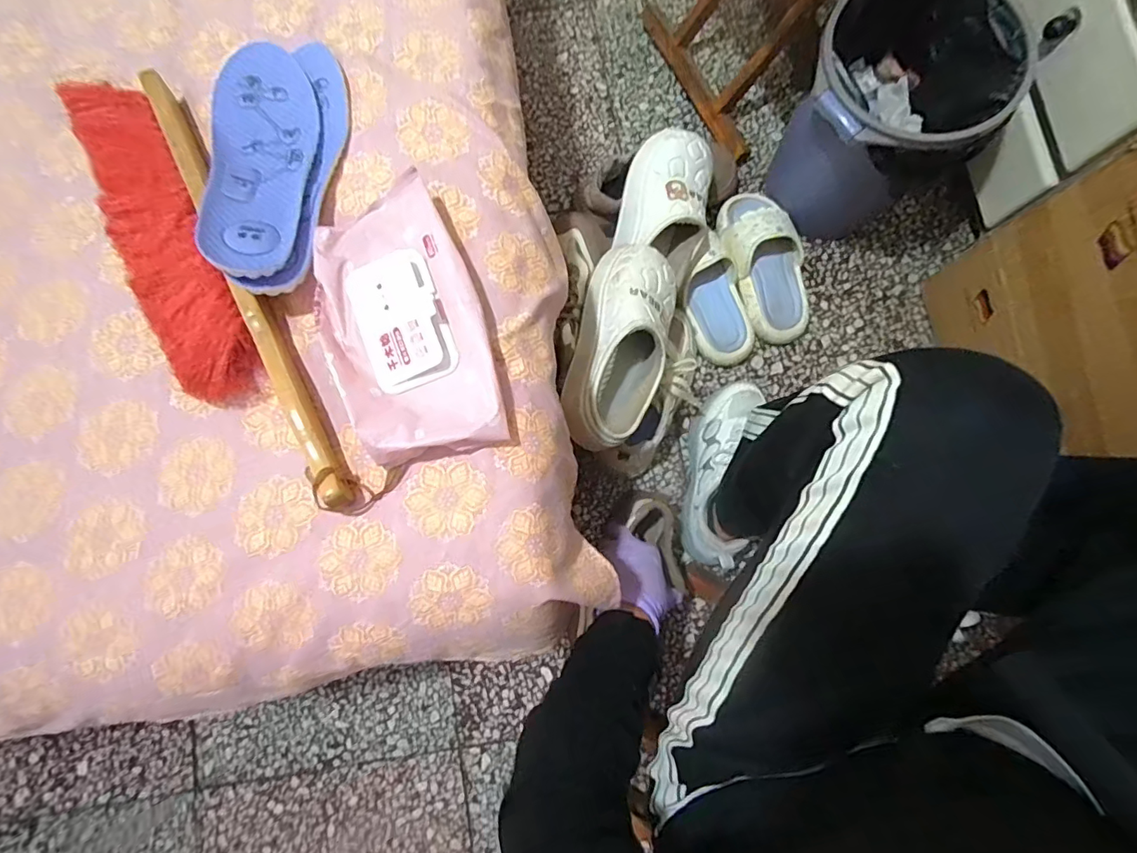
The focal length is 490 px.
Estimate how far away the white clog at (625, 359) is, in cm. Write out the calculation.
Endpoints: (646, 245), (596, 450)
Physical size ≈ 25.0 cm
Size in pixels = √((646 - 596)² + (450 - 245)²) = 211 px
Distance from the camera = focal length × physical size / size in pixels = 490 × 25.0 / 211 = 58.1 cm
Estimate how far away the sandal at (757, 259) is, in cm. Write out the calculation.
Endpoints: (740, 193), (796, 339)
Physical size ≈ 23.6 cm
Size in pixels = √((796 - 740)² + (339 - 193)²) = 156 px
Distance from the camera = focal length × physical size / size in pixels = 490 × 23.6 / 156 = 74.1 cm
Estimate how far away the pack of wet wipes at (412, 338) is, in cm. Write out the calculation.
Endpoints: (408, 171), (472, 448)
Physical size ≈ 20.8 cm
Size in pixels = √((472 - 408)² + (448 - 171)²) = 284 px
Distance from the camera = focal length × physical size / size in pixels = 490 × 20.8 / 284 = 35.9 cm
